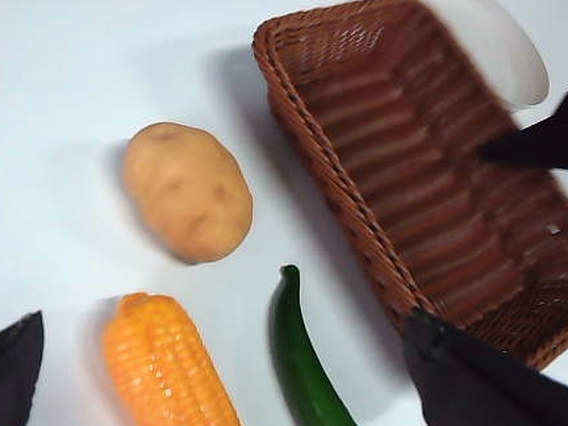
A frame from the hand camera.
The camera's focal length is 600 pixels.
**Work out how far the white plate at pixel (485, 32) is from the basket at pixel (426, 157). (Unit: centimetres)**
Around 33.5 centimetres.

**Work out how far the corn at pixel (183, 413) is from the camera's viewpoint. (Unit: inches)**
Its depth is about 11.0 inches.

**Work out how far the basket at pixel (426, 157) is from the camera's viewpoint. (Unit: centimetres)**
I'd estimate 50.9 centimetres.

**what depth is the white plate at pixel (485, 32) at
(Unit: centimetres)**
I'd say 74.9 centimetres.

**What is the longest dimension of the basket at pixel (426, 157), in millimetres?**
Approximately 290 millimetres.

